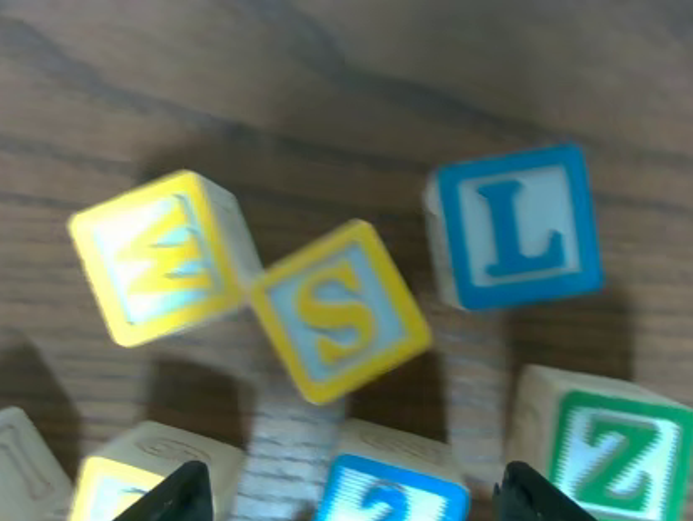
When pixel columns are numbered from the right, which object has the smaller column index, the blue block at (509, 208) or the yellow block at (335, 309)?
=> the blue block
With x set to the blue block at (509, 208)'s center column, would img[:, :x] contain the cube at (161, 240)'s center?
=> yes
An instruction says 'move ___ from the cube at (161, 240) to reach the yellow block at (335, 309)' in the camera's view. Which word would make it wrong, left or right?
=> left
